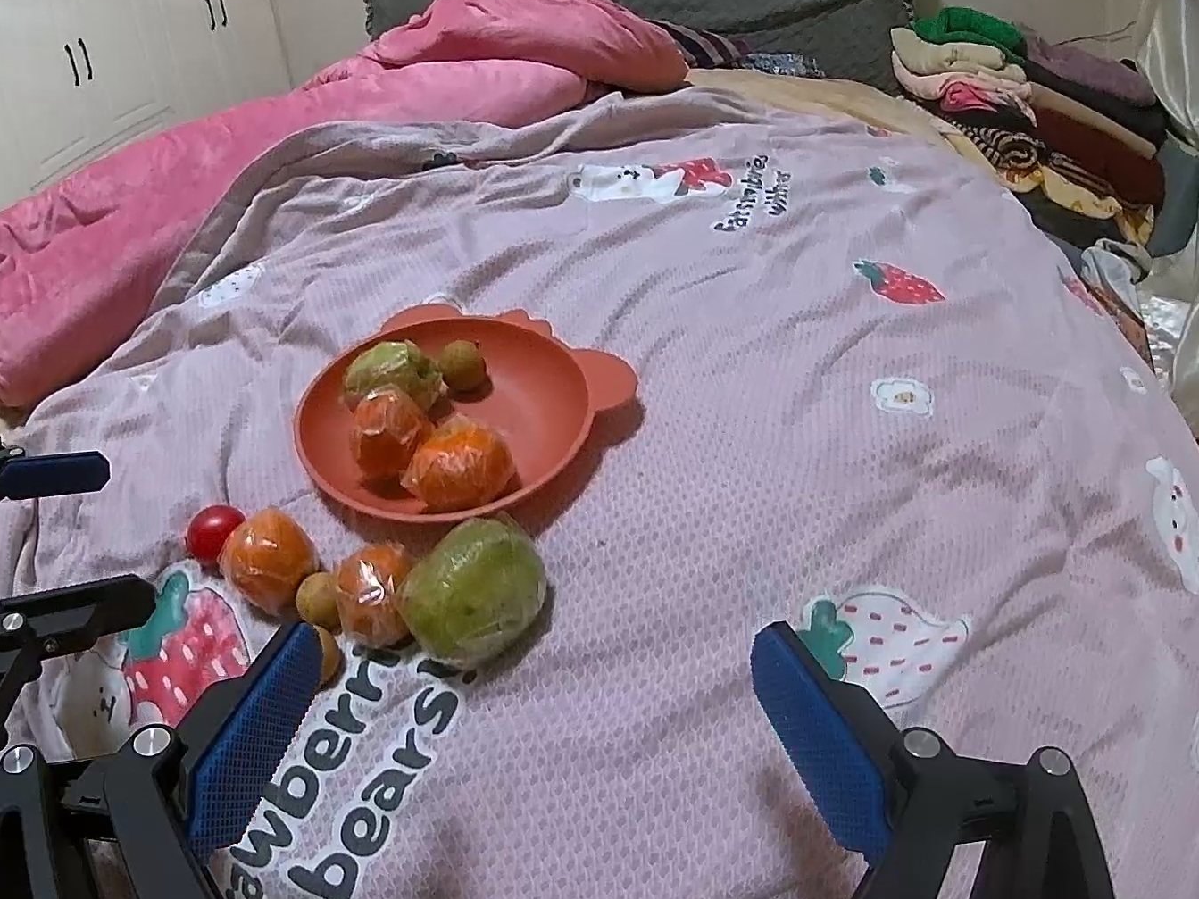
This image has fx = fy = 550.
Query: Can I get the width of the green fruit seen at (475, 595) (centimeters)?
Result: 5.2 cm
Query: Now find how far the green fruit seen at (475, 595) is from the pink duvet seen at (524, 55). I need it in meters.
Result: 0.936 m
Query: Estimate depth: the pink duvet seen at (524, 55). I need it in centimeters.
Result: 72.8 cm
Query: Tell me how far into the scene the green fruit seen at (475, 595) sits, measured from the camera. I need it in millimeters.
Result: 174 mm
